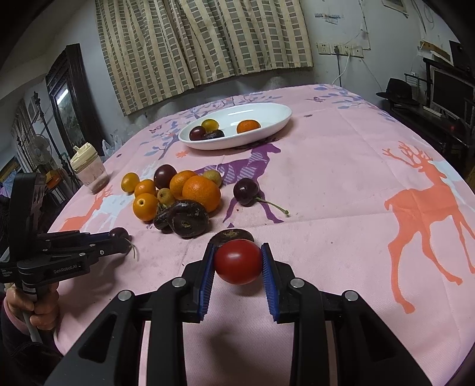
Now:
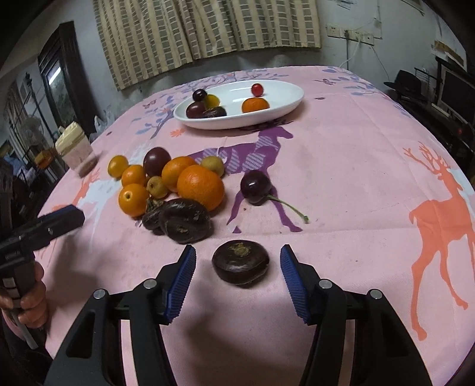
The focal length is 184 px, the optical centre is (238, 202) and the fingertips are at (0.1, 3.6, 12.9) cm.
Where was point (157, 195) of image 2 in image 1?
[166, 203]
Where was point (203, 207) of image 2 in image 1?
[203, 207]
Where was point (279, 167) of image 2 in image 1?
[267, 176]
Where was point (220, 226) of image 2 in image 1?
[217, 224]
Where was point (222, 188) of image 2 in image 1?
[218, 194]
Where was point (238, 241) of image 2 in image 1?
[230, 229]
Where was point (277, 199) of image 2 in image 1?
[264, 200]
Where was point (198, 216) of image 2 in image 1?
[199, 213]
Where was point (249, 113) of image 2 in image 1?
[243, 133]
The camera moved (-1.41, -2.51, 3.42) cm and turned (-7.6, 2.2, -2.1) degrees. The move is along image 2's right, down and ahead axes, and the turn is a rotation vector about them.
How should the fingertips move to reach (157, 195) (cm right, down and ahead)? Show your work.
In image 1: (166, 203)
Lens distortion: small
Corrected for the turn = (166, 203) rotated by (7.6, -2.2, 2.1) degrees = (157, 175)
Shift in y = 175 - 195 = -20 px
Pixels from centre = 175 - 202 = -27 px
Depth = (focal length * move down - pixels from centre * move ahead) / shift = (184 * (-2.51) - (-27) * 3.42) / (-20) = (-461.84 - (-92.34)) / (-20) = -369.5 / (-20) = 18.5 cm
Right of the camera: about -8.8 cm
Down from the camera: about -0.7 cm
From the fingertips = (right, down, depth) - fingertips = (-8.8, -0.7, 18.5) - (0.1, 3.6, 12.9) = (-8.9, -4.3, 5.6) cm
Between the fingers? no
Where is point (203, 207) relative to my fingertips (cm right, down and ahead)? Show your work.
In image 1: (203, 207)
Lens distortion: small
Corrected for the turn = (203, 207) rotated by (7.6, -2.2, 2.1) degrees = (196, 181)
Shift in y = 181 - 207 = -26 px
Pixels from centre = 181 - 202 = -21 px
Depth = (focal length * move down - pixels from centre * move ahead) / shift = (184 * (-2.51) - (-21) * 3.42) / (-26) = (-461.84 - (-71.82)) / (-26) = -390.02 / (-26) = 15.0 cm
Right of the camera = (x - centre x) * depth / focal length = (203 - 238) * 15.0 / 184 = -2.9 cm
Down from the camera = (y - centre y) * depth / focal length = (207 - 202) * 15.0 / 184 = 0.4 cm
From the fingertips = (right, down, depth) - fingertips = (-2.9, 0.4, 15.0) - (0.1, 3.6, 12.9) = (-3.0, -3.2, 2.1) cm
Between the fingers? no
